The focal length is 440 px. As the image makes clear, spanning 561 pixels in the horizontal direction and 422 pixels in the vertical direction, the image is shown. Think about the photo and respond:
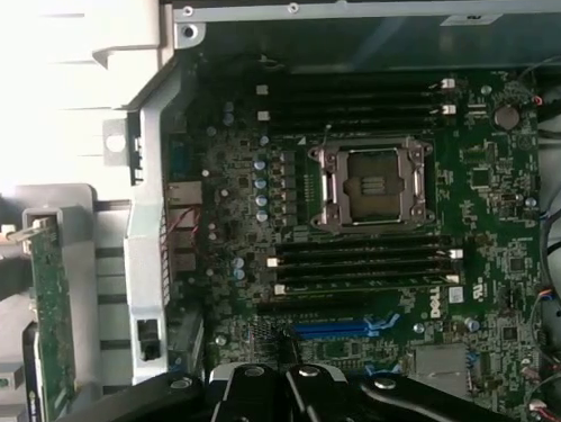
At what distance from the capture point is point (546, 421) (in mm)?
385

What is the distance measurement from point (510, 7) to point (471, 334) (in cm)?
26.5

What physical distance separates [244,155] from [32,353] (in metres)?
0.208

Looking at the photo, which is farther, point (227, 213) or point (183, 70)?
point (227, 213)

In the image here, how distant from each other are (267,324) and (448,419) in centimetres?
28.3

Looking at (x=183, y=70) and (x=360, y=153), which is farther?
(x=360, y=153)

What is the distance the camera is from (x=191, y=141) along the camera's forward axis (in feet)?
1.149

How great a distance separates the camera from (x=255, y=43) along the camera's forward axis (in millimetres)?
261

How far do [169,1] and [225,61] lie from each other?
99 mm

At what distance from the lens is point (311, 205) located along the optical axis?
14.29 inches

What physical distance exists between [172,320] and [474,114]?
11.40 inches

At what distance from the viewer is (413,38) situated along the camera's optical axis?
0.281 meters

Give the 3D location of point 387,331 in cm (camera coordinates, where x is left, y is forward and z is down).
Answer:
(-8.8, 37.5, 10.0)

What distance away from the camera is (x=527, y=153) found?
378mm

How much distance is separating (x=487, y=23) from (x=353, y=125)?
12.6 cm

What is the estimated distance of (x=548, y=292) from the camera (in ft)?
1.204

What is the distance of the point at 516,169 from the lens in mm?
378

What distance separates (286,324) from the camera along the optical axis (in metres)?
0.366

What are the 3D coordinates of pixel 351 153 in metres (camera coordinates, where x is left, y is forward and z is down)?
(-0.057, 0.361, -0.047)

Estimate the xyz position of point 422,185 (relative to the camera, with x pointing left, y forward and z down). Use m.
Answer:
(-0.114, 0.366, -0.021)
